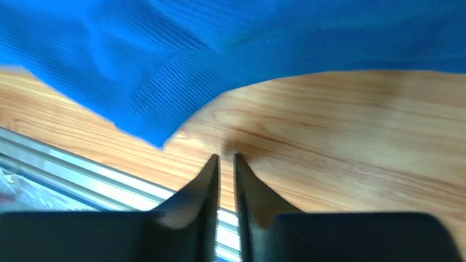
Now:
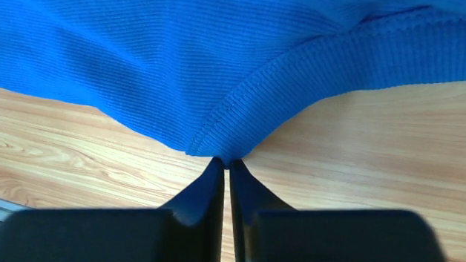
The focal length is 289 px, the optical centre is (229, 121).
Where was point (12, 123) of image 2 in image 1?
out of view
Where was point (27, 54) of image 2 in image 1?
out of view
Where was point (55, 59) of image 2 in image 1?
out of view
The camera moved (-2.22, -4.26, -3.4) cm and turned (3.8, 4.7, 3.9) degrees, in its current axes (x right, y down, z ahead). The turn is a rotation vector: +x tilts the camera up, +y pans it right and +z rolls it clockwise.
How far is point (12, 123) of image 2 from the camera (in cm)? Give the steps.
Same point in image 1: out of view, so can't triangulate
Estimated depth: about 19.9 cm
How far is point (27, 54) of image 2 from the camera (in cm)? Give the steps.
Same point in image 1: out of view, so can't triangulate
Estimated depth: about 14.2 cm
